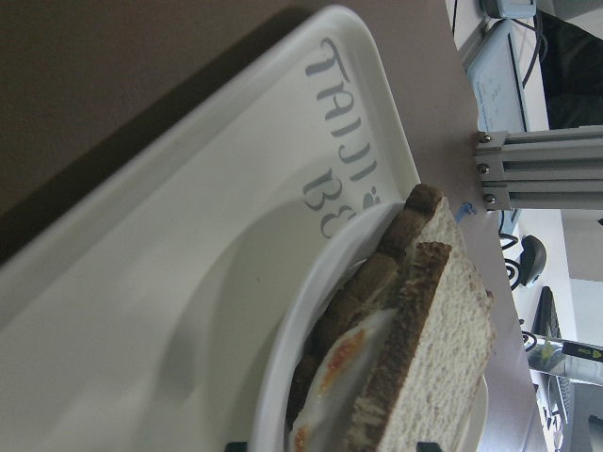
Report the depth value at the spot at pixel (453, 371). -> 0.217 m
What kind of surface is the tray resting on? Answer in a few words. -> A brown tabletop
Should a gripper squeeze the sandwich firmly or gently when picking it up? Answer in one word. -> Gently
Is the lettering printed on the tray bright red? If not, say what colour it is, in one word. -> Grey
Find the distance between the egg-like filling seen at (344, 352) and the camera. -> 0.191 m
